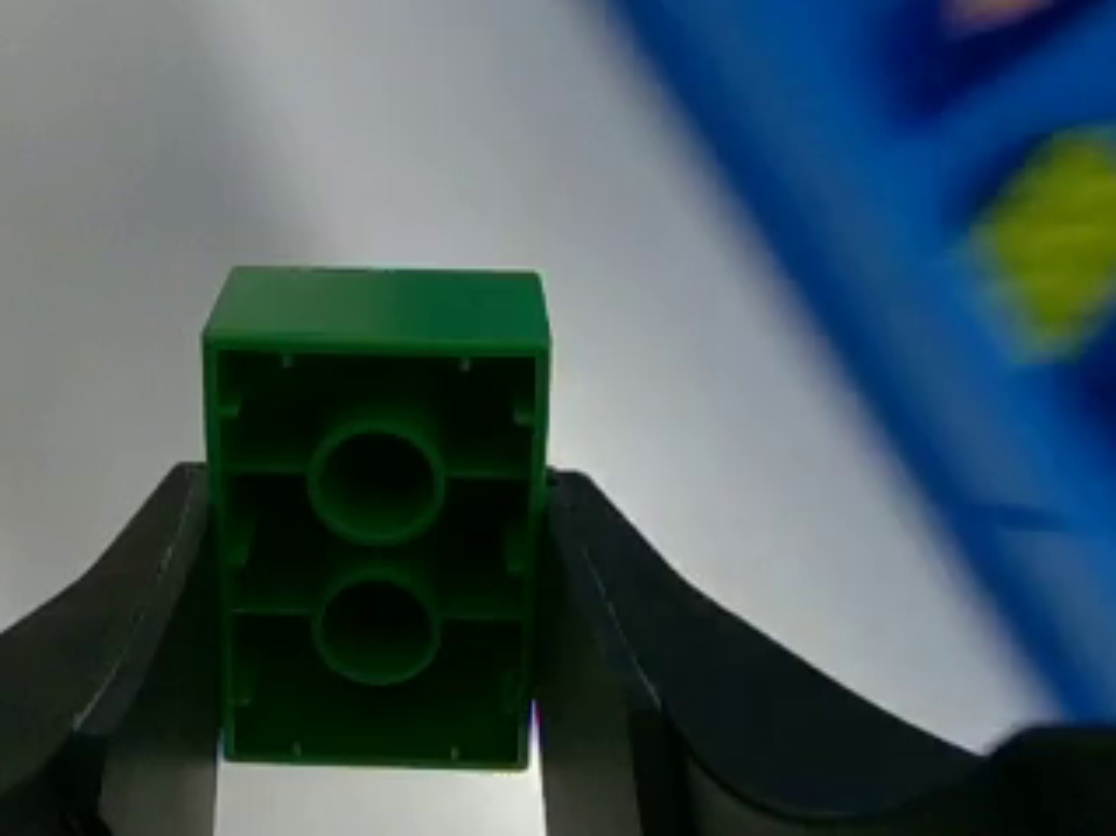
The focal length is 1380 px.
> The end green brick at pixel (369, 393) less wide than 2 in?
Yes.
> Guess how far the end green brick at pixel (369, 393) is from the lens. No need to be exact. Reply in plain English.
I'd say 5 in.
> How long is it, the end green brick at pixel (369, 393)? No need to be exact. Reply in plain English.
About 2 in.
